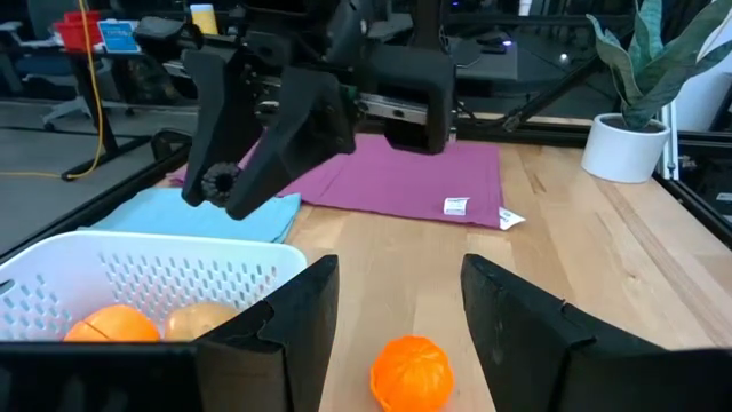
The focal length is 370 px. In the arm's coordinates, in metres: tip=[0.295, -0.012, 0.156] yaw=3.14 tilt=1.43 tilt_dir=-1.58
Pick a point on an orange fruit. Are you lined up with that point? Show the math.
Orange fruit: pixel (413, 372)
Going straight down, the gripper lands: below the image
Error right in the image ≈ 0.020 m
Error up in the image ≈ 0.067 m
Image right, in the arm's axes = (cos(yaw), sin(yaw)) = (cos(3.14), sin(3.14)) = (-1.000, 0.002)
Image up, in the arm's axes = (-sin(yaw), cos(yaw)) = (-0.002, -1.000)
Move = error right × image right + error up × image up = 0.020 × (-1.000, 0.002) + 0.067 × (-0.002, -1.000) = (-0.020, -0.067) m
Target = tip + move = (0.295, -0.012) + (-0.020, -0.067) = (0.275, -0.079) m
Length of the move = √((-0.020)² + (-0.067)²) = 0.070 m
Lined up (within 0.02 m)? 0.070 ≥ 0.02, so no
